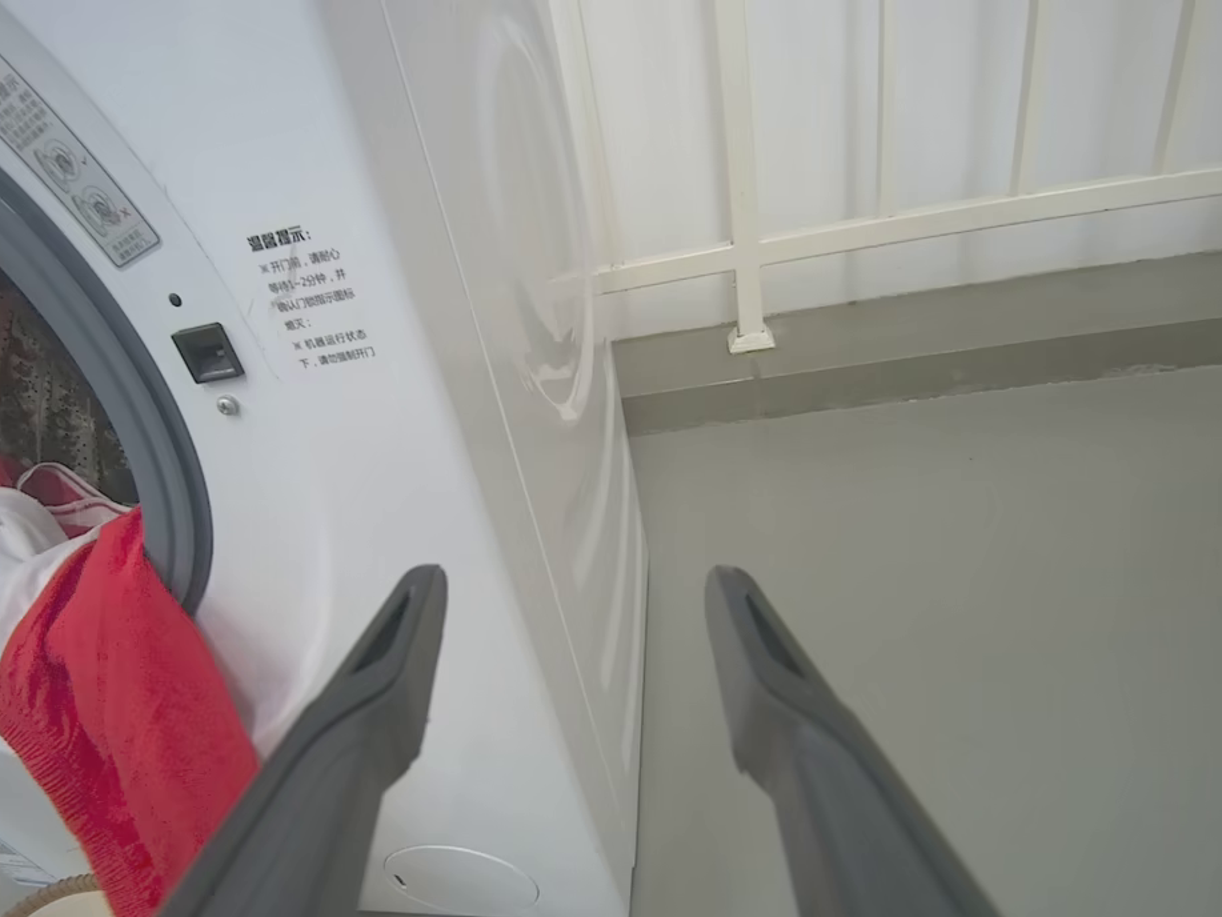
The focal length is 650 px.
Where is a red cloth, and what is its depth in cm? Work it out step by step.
Position in the image: (113, 715)
Endpoints: (33, 774), (222, 680)
Span in the image = √((222 − 33)² + (774 − 680)²) = 211 px
Real span ≈ 10.7 cm
Distance from the camera = focal length × real span / span in the image = 650 × 10.7 / 211 = 33.0 cm
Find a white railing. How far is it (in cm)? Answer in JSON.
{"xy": [978, 217], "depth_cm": 87.1}
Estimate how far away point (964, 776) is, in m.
0.49
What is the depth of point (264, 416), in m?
0.26
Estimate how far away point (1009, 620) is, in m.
0.60
